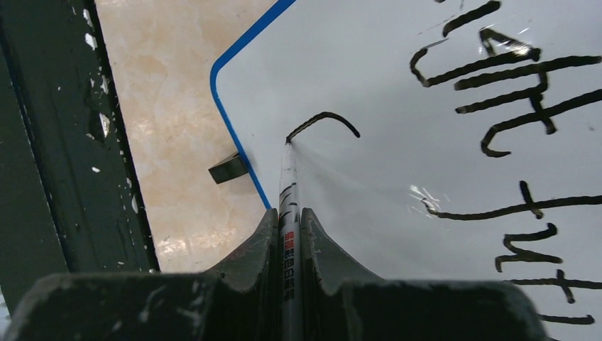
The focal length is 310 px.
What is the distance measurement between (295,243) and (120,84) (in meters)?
0.21

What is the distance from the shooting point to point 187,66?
0.23 meters

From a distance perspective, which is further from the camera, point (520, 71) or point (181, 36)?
point (181, 36)

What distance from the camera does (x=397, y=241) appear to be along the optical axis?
16.2 centimetres

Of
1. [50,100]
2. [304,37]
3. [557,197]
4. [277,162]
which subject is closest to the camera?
[557,197]

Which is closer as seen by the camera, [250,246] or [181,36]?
[250,246]

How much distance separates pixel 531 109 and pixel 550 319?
0.291 feet

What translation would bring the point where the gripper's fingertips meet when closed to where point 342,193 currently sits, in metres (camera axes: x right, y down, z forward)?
(0.028, -0.008, 0.028)

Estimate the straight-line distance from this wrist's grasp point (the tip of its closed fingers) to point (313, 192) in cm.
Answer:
4.6

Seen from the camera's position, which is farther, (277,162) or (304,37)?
(277,162)

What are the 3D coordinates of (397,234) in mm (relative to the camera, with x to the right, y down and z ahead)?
(50, 33, 161)

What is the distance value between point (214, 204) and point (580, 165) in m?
0.22

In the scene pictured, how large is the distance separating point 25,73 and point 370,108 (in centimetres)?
25.2

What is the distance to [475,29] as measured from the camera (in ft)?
0.34

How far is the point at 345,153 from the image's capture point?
0.16 metres

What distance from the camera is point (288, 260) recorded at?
0.326 feet

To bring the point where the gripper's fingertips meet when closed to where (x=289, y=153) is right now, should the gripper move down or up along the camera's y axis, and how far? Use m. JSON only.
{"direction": "up", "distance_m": 0.032}

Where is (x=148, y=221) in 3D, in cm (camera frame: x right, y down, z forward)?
(-12.4, 4.0, 24.8)

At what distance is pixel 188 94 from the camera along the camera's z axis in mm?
236

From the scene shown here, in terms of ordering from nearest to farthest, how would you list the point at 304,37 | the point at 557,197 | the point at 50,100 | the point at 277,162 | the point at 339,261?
the point at 339,261 → the point at 557,197 → the point at 304,37 → the point at 277,162 → the point at 50,100

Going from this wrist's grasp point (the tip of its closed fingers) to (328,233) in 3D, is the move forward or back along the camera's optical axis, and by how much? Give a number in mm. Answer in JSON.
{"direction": "forward", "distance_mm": 48}

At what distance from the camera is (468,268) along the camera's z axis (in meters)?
0.14

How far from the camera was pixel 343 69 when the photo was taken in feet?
0.47

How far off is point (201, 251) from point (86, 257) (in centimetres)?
9.2

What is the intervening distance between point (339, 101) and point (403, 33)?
0.142 feet

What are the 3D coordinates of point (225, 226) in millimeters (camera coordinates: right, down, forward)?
(-63, 44, 253)

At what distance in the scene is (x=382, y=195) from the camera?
6.20 inches
